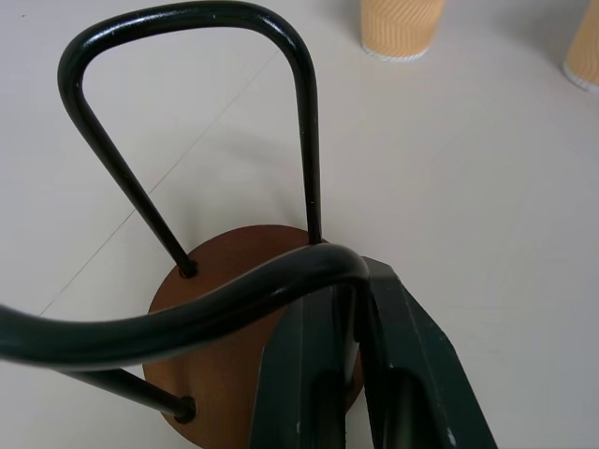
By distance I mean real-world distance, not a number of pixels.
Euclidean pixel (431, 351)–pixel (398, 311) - 1.0 cm
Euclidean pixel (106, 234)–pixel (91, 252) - 1.3 cm
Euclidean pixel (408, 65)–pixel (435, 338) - 26.8 cm
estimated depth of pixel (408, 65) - 28.4 cm
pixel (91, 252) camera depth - 21.1 cm
